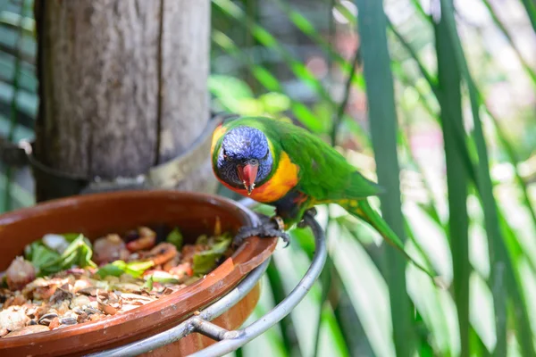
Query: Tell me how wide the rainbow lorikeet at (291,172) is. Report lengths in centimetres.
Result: 7.1 cm
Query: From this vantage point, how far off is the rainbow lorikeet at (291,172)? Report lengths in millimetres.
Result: 645 mm
